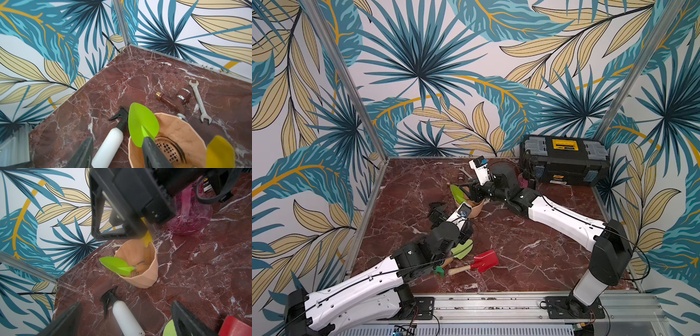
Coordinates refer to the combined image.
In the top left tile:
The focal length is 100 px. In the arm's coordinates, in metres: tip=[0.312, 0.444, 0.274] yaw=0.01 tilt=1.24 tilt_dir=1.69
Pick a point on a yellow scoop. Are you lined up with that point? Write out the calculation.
Yellow scoop: at (218, 156)
Spot straight below the gripper: (142, 167)
Error right in the picture ~ 0.102 m
Error up in the picture ~ -0.002 m
Picture right, in the arm's axes = (cos(yaw), sin(yaw)) = (cos(0.01), sin(0.01)) = (1.000, 0.010)
Picture up, in the arm's axes = (-sin(yaw), cos(yaw)) = (-0.010, 1.000)
Move = error right * picture right + error up * picture up = 0.102 * (1.000, 0.010) + (-0.002) * (-0.010, 1.000) = (0.102, -0.001) m
Target = tip + move = (0.312, 0.444) + (0.102, -0.001) = (0.414, 0.443) m
Length of the move = sqrt(0.102**2 + (-0.001)**2) = 0.102 m
Lined up (within 0.02 m)? 0.102 >= 0.02, so no
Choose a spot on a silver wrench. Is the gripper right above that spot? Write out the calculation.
Silver wrench: at (198, 101)
Spot straight below the gripper: (142, 167)
Error right in the picture ~ 0.198 m
Error up in the picture ~ 0.164 m
Picture right, in the arm's axes = (cos(yaw), sin(yaw)) = (cos(0.01), sin(0.01)) = (1.000, 0.010)
Picture up, in the arm's axes = (-sin(yaw), cos(yaw)) = (-0.010, 1.000)
Move = error right * picture right + error up * picture up = 0.198 * (1.000, 0.010) + 0.164 * (-0.010, 1.000) = (0.196, 0.166) m
Target = tip + move = (0.312, 0.444) + (0.196, 0.166) = (0.508, 0.610) m
Length of the move = sqrt(0.196**2 + 0.166**2) = 0.257 m
Lined up (within 0.02 m)? 0.257 >= 0.02, so no
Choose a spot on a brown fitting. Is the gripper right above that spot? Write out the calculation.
Brown fitting: at (171, 103)
Spot straight below the gripper: (142, 167)
Error right in the picture ~ 0.113 m
Error up in the picture ~ 0.161 m
Picture right, in the arm's axes = (cos(yaw), sin(yaw)) = (cos(0.01), sin(0.01)) = (1.000, 0.010)
Picture up, in the arm's axes = (-sin(yaw), cos(yaw)) = (-0.010, 1.000)
Move = error right * picture right + error up * picture up = 0.113 * (1.000, 0.010) + 0.161 * (-0.010, 1.000) = (0.111, 0.162) m
Target = tip + move = (0.312, 0.444) + (0.111, 0.162) = (0.423, 0.606) m
Length of the move = sqrt(0.111**2 + 0.162**2) = 0.196 m
Lined up (within 0.02 m)? 0.196 >= 0.02, so no
